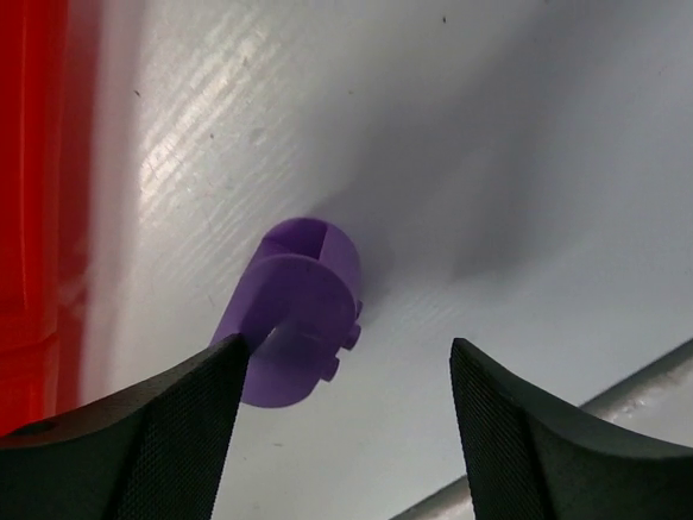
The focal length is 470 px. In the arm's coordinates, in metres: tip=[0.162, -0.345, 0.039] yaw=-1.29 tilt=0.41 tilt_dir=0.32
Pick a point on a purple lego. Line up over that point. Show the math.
Purple lego: pixel (297, 312)
Spot straight below the gripper: (346, 343)
Offset right in the picture ≈ -0.014 m
Offset up in the picture ≈ 0.012 m
Picture right, in the arm's axes = (cos(yaw), sin(yaw)) = (cos(-1.29), sin(-1.29)) = (0.277, -0.961)
Picture up, in the arm's axes = (-sin(yaw), cos(yaw)) = (0.961, 0.277)
Move = offset right · picture right + offset up · picture up = -0.014 · (0.277, -0.961) + 0.012 · (0.961, 0.277) = (0.008, 0.017) m
Target = tip + move = (0.162, -0.345) + (0.008, 0.017) = (0.170, -0.328) m
Length of the move = √(0.008² + 0.017²) = 0.019 m
Lined up before the move (within 0.02 m)? 0.019 < 0.02, so yes
